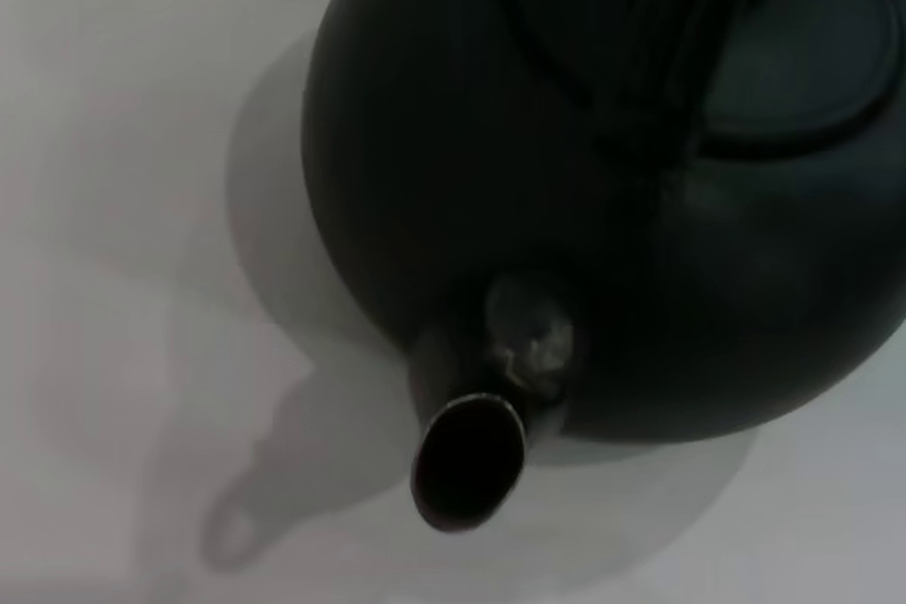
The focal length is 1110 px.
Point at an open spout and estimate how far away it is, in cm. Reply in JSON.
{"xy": [468, 457], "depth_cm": 15.6}
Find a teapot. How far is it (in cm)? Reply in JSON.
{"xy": [606, 166], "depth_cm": 18.8}
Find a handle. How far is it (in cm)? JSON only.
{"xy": [679, 2], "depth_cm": 15.9}
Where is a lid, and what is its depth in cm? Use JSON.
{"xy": [814, 48], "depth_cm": 19.6}
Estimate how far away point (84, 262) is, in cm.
26.0
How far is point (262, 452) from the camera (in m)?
0.242
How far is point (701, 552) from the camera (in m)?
0.241
